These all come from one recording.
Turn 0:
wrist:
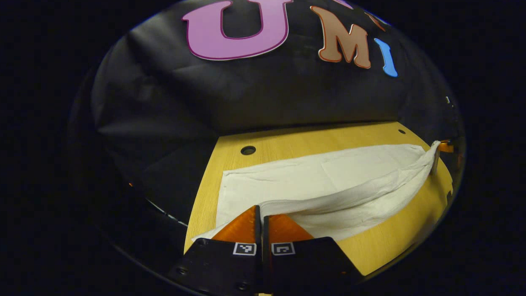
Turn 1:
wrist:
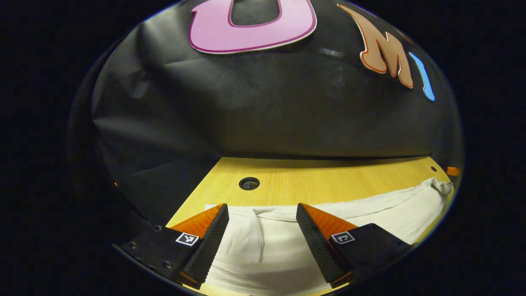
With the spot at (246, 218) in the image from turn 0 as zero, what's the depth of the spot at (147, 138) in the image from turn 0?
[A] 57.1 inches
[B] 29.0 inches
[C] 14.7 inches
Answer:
C
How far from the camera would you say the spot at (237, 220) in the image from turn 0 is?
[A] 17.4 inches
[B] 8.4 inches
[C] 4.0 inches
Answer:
C
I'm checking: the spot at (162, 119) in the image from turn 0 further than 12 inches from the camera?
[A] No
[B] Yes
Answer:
B
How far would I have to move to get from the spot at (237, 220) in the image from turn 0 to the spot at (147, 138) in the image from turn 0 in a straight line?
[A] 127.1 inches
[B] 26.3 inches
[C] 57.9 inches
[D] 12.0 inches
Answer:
B
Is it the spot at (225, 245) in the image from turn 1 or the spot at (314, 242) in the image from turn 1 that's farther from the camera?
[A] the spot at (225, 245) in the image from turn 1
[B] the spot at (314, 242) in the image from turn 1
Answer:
A
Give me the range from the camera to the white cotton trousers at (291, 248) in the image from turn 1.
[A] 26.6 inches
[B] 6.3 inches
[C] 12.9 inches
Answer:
B
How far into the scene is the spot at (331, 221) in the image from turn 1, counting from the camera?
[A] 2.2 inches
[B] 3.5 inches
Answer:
B
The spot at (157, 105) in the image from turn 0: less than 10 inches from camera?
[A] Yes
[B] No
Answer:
B
